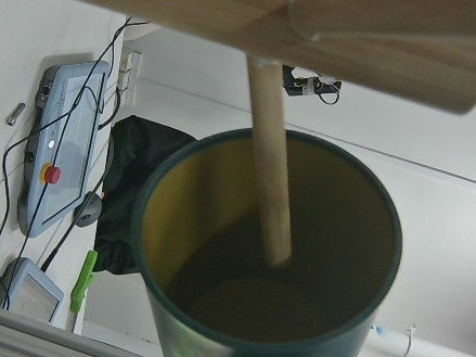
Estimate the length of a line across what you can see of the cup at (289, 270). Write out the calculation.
Real span: about 7.0 cm
Edges: (139, 270), (397, 270)
Apparent span = 397 - 139 = 258 px
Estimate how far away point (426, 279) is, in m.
2.675
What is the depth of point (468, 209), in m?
2.472
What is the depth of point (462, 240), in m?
2.543
